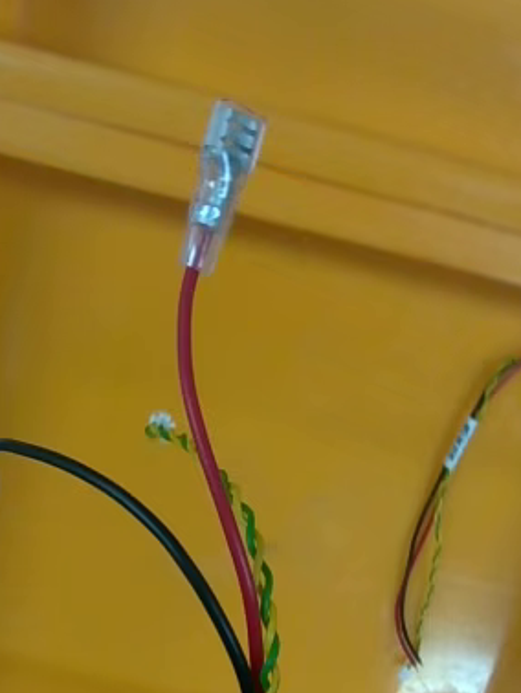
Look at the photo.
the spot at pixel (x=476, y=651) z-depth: 33.2 centimeters
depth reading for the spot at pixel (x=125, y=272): 28.8 centimeters
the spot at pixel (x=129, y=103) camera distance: 21.2 centimeters
